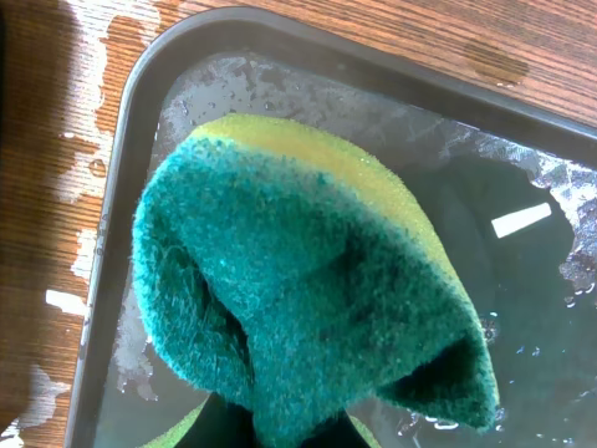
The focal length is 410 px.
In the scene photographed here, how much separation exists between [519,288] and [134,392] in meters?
0.215

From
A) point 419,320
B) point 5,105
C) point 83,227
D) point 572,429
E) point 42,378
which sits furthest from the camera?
point 572,429

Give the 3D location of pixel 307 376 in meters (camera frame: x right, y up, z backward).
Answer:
(0.001, -0.025, -0.066)

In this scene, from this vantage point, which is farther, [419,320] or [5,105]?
[5,105]

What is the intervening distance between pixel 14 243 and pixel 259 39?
0.469 feet

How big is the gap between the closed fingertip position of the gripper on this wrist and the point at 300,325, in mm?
31

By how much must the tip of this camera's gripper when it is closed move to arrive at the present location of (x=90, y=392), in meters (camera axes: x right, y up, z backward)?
(-0.106, -0.057, -0.115)

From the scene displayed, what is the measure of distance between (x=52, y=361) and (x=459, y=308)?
8.40 inches

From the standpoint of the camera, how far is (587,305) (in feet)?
0.766

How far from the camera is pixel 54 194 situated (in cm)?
17.4

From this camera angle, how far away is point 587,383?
0.255m

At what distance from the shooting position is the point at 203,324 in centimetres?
7.4

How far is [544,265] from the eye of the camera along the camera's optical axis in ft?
0.721

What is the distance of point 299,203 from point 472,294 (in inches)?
7.27

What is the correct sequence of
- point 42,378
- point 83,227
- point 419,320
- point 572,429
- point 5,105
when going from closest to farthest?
point 419,320 → point 5,105 → point 83,227 → point 42,378 → point 572,429

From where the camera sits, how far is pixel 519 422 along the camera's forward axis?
25.9cm

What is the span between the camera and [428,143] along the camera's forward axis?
0.188 metres

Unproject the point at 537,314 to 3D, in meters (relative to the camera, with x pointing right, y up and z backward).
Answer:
(0.133, -0.050, -0.231)

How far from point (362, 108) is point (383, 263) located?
126 millimetres

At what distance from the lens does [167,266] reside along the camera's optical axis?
71 millimetres

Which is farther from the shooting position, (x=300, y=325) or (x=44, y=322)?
(x=44, y=322)

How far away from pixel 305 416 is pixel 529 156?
0.603 feet

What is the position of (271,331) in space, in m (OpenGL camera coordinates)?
(-0.005, -0.019, -0.071)

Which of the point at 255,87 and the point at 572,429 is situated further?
the point at 572,429

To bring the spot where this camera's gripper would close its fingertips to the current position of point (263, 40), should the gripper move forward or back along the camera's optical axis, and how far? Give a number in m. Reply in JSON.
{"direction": "forward", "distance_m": 0.063}

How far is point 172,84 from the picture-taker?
0.534 ft

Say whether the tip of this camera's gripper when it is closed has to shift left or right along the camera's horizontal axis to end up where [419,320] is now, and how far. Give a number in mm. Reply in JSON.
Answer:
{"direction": "right", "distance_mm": 25}
